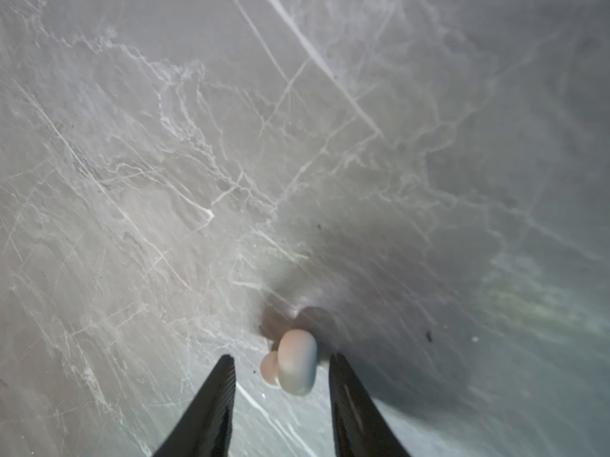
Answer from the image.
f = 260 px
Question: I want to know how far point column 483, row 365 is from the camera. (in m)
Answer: Looks like 0.085 m.

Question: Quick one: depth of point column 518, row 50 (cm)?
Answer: Looks like 6.8 cm.

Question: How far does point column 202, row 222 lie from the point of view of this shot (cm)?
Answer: 10.7 cm.

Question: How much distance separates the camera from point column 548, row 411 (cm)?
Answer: Depth: 8.2 cm.

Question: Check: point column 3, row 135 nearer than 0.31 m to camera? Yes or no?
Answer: Yes.

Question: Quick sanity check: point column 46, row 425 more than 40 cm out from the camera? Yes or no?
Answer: No.

